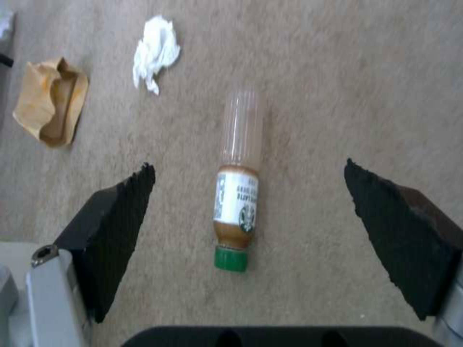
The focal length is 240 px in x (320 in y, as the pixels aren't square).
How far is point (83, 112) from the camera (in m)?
0.550
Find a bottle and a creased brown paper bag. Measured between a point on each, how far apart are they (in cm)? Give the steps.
Bottle: at (237, 187), depth: about 26.6 cm
Creased brown paper bag: at (50, 101), depth: about 54.7 cm
Difference across the image: about 45.5 cm
Depth difference = 54.7 - 26.6 = 28.1 cm
Distance = sqrt(difference across the image^2 + depth difference^2) = sqrt(45.5^2 + 28.1^2) = 53.5 cm
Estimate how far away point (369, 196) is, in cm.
10.4
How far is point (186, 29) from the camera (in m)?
0.431
